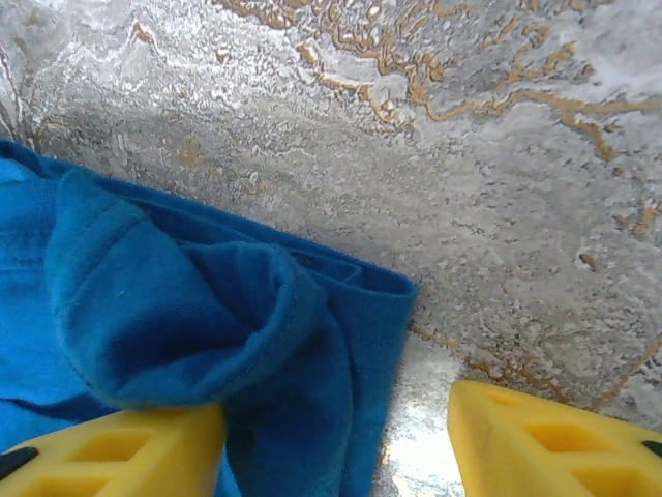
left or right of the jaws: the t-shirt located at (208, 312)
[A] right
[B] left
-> B
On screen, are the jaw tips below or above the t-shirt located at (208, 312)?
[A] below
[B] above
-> A
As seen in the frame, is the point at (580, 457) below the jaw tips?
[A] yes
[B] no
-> A
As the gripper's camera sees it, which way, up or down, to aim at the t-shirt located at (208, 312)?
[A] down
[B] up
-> B
